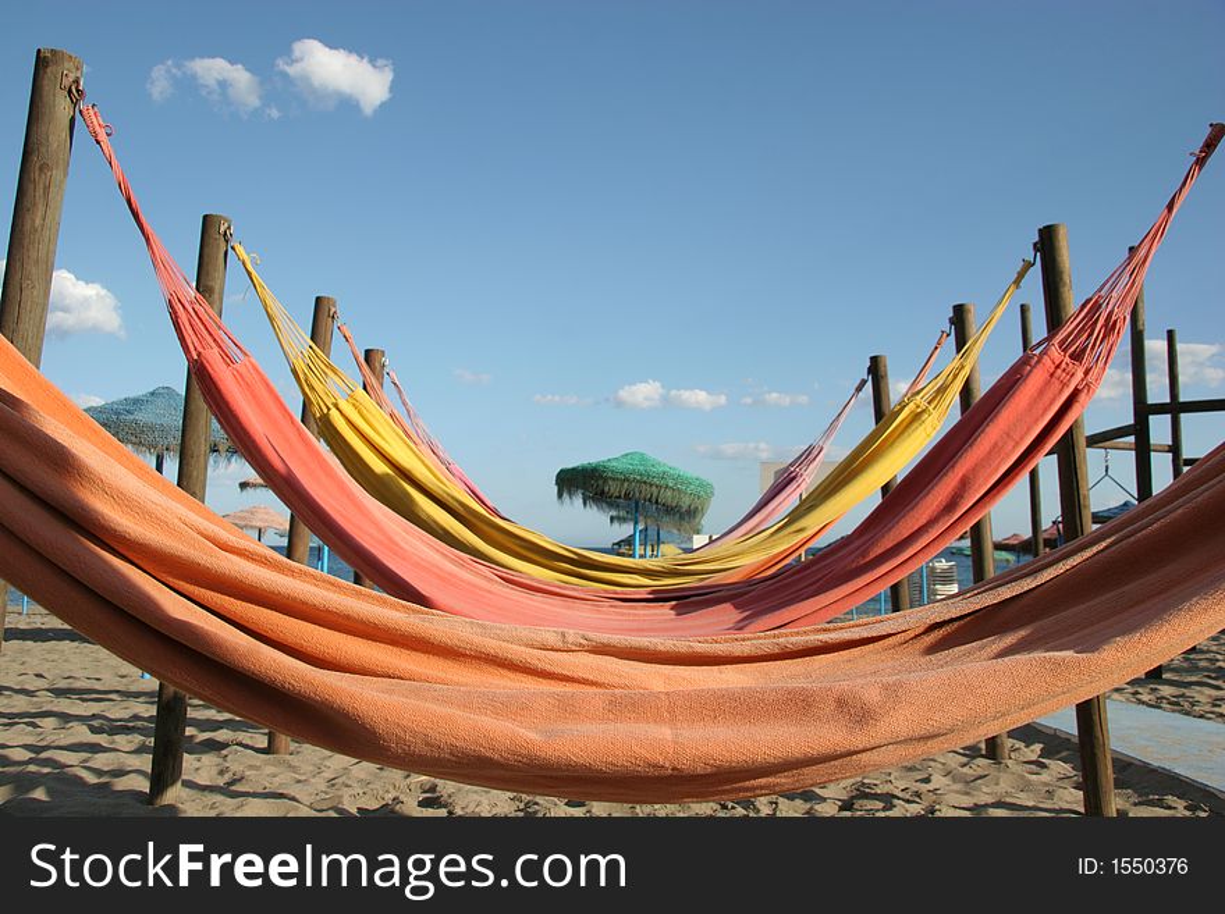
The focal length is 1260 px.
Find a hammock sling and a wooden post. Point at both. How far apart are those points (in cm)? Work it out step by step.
Hammock sling: at (718, 610), depth ≈ 396.5 cm
Wooden post: at (1072, 529), depth ≈ 363.6 cm
Offset in the image plane ≈ 102.9 cm
Depth offset = 396.5 - 363.6 = 32.9 cm
Distance = sqrt(offset in the image plane^2 + depth offset^2) = sqrt(102.9^2 + 32.9^2) = 108.0 cm
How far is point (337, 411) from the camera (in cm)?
450.3
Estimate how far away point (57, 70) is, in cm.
317.0
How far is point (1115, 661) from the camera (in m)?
2.461
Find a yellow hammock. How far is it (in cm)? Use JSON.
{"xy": [578, 565], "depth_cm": 473.7}
